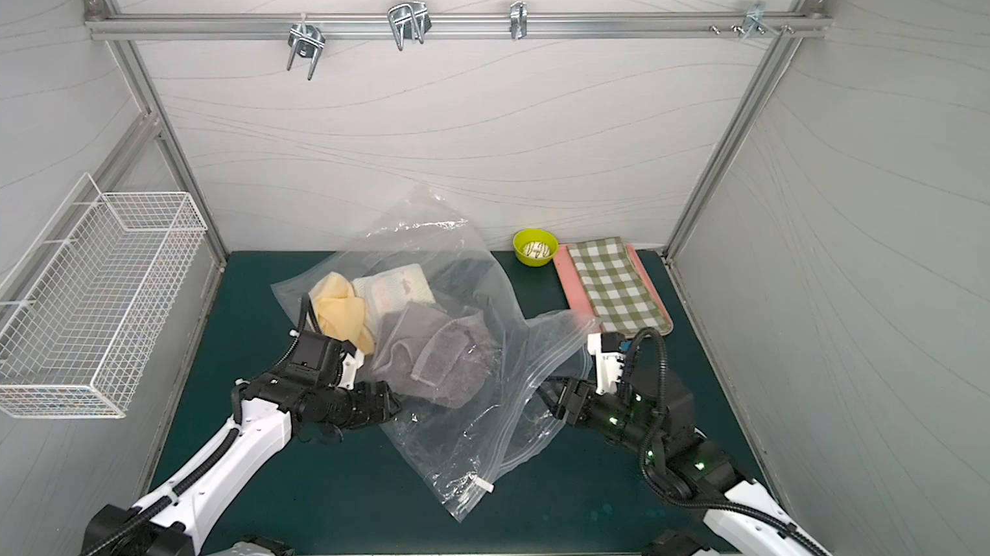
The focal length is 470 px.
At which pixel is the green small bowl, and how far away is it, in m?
(533, 247), 1.214 m
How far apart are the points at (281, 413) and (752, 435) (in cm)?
95.2
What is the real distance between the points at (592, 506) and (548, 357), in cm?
31.0
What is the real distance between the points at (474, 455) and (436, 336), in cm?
22.9
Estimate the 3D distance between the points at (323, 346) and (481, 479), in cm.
36.2
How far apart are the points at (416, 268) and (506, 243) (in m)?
0.265
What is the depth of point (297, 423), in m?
0.610
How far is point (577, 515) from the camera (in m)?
0.831
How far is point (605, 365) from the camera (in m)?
0.691
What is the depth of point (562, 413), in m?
0.690
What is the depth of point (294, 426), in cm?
58.3
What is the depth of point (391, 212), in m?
1.181
